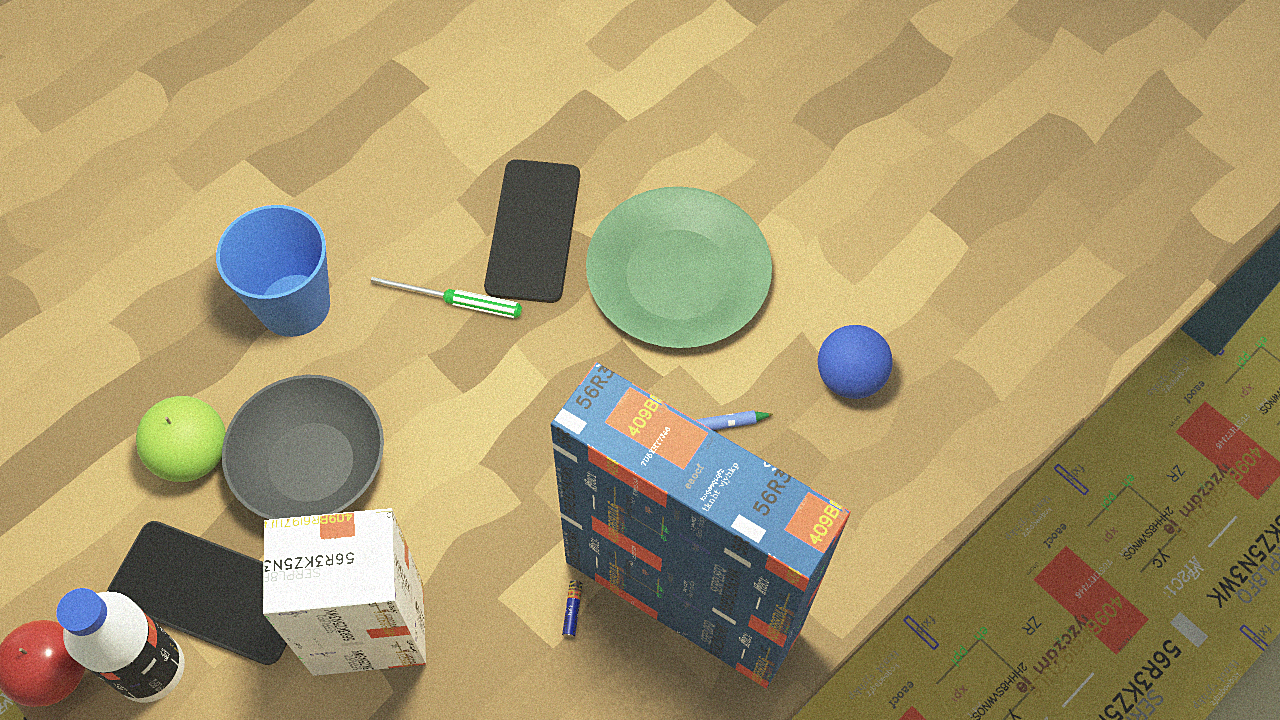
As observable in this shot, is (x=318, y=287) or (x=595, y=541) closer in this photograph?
(x=595, y=541)

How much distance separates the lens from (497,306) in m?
1.241

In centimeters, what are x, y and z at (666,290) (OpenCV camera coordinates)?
(2.4, -6.2, 126.1)

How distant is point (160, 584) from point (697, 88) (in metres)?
0.664

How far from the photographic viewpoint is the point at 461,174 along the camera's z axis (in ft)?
4.323

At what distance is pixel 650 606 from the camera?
1.111 metres

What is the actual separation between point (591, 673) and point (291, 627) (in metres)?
0.247

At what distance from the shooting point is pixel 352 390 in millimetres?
1179

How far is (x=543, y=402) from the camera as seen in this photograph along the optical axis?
3.988ft

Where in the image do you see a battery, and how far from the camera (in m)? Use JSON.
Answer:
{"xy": [572, 609], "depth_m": 1.125}

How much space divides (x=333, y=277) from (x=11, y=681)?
426 millimetres

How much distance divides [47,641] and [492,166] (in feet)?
1.841

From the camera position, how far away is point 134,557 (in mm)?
1142

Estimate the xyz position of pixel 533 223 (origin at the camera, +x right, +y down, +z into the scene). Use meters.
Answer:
(-0.097, -0.124, 1.285)

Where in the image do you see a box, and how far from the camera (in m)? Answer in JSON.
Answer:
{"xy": [689, 523], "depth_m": 0.899}

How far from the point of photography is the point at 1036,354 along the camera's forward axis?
124.2 cm

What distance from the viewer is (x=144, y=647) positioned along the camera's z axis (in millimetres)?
1023

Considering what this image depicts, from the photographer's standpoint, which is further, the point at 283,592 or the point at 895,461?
the point at 895,461

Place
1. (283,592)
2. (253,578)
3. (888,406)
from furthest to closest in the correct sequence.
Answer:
(888,406), (253,578), (283,592)
